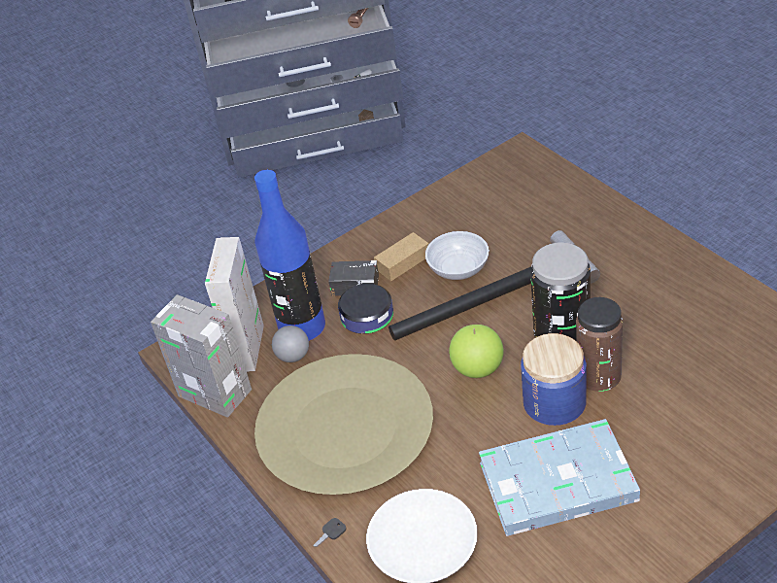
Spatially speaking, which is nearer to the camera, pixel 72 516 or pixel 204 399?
pixel 204 399

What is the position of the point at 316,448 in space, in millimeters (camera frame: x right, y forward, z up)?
(-103, 1645, -223)

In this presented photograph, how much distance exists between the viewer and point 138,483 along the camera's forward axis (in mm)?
2534

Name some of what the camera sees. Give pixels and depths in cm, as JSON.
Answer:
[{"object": "jar", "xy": [558, 288], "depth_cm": 163.2}, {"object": "ball", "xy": [289, 344], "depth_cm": 173.8}]

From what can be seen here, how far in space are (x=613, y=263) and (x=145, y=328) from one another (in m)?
1.424

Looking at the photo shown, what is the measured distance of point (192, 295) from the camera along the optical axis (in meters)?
2.951

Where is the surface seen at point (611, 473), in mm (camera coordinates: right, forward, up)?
(295, 1527, -241)

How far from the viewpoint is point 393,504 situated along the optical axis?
1.529 meters

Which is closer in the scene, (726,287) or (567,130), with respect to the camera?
(726,287)

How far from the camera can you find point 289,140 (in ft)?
10.523

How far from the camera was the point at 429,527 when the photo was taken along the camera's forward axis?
152.6 cm

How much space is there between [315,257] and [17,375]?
120.2 cm

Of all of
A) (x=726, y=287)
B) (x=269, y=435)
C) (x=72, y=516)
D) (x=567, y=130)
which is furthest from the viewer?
(x=567, y=130)

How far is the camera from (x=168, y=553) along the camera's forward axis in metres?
2.391

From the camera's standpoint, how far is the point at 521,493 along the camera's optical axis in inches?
59.92

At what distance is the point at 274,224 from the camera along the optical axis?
1.662m

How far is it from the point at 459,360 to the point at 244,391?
328 mm

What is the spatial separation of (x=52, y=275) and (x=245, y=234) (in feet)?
1.710
